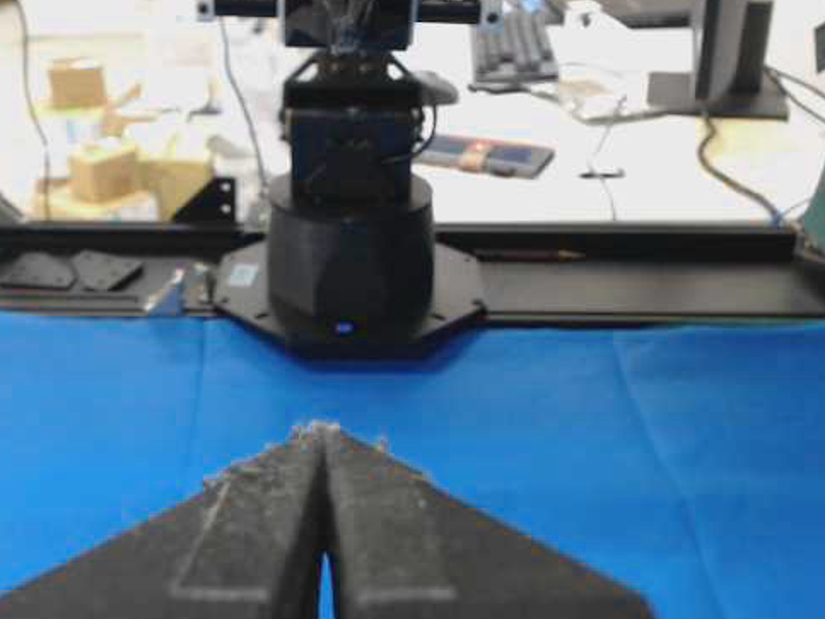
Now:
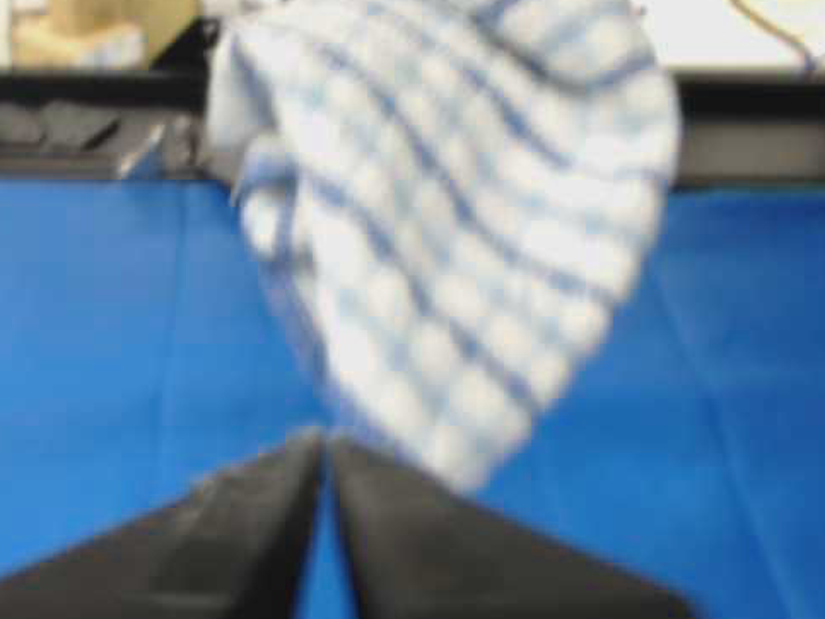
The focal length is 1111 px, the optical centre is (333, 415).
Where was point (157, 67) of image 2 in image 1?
[178, 222]
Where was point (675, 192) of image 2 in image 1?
[650, 325]
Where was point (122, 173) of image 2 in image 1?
[147, 310]
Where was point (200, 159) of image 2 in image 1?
[217, 299]
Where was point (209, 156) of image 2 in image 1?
[225, 296]
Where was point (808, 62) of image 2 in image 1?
[775, 217]
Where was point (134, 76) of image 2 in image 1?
[158, 228]
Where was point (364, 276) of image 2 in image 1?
moved
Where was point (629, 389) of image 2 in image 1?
[610, 494]
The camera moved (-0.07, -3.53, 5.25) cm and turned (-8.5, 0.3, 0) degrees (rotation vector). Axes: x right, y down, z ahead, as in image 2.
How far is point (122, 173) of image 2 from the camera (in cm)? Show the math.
Match in image 1: (147, 310)
Lens distortion: small
Without the rotation = (147, 310) rotated by (8.5, -0.3, 0) degrees = (136, 140)
Shift in y = 140 - 173 = -33 px
Pixels from centre = 140 - 415 = -275 px
Depth = (focal length * move down - pixels from centre * move ahead) / shift = (1111 * (-3.53) - (-275) * 5.25) / (-33) = (-3921.83 - (-1443.75)) / (-33) = -2478.08 / (-33) = 75.1 cm
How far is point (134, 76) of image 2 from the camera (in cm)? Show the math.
Match in image 1: (158, 228)
Lens distortion: small
Without the rotation = (158, 228) rotated by (8.5, -0.3, 0) degrees = (145, 53)
Shift in y = 53 - 76 = -23 px
Pixels from centre = 53 - 415 = -362 px
Depth = (focal length * move down - pixels from centre * move ahead) / shift = (1111 * (-3.53) - (-362) * 5.25) / (-23) = (-3921.83 - (-1900.5)) / (-23) = -2021.33 / (-23) = 87.9 cm
